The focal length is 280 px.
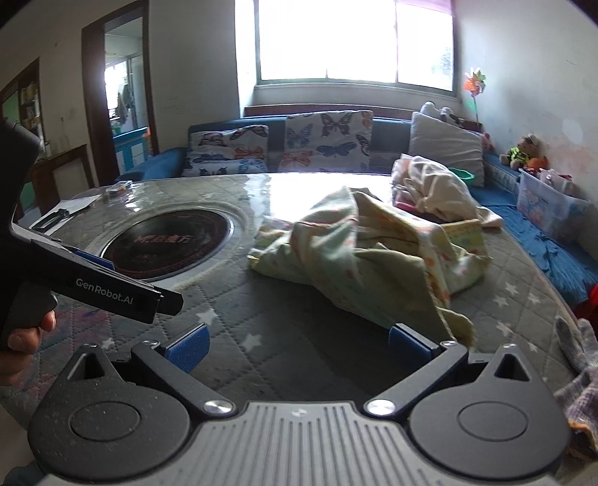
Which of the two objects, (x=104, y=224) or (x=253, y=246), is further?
(x=104, y=224)

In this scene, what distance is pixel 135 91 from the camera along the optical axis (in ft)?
10.655

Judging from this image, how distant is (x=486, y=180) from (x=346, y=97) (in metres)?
1.508

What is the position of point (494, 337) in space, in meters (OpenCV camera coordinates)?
(0.201, 0.081, 0.223)

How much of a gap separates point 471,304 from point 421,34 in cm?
311.3

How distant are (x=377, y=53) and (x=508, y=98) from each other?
4.564 feet

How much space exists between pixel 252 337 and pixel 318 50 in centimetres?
293.9

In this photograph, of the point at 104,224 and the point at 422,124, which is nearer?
the point at 104,224

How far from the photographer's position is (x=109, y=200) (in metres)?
0.621

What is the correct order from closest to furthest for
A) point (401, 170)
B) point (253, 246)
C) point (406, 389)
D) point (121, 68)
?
point (406, 389) < point (253, 246) < point (401, 170) < point (121, 68)

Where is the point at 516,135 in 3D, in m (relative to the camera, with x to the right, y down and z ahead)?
(1.623, -0.908, 1.426)

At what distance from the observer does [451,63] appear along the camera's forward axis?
6.840ft

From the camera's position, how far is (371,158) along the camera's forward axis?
1851 millimetres

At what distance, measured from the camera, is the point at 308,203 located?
0.510 m

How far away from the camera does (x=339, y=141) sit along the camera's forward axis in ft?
5.766

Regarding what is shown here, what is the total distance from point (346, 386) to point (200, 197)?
499mm

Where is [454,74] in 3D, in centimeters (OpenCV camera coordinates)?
(166.5, -194.0, 212.6)

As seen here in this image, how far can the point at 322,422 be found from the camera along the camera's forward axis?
5.1cm

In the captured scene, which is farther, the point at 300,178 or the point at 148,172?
the point at 148,172

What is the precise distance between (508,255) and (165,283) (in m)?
0.501

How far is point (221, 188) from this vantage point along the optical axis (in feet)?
2.022

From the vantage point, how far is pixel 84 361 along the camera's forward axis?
0.065m

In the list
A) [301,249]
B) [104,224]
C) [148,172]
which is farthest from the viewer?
[148,172]
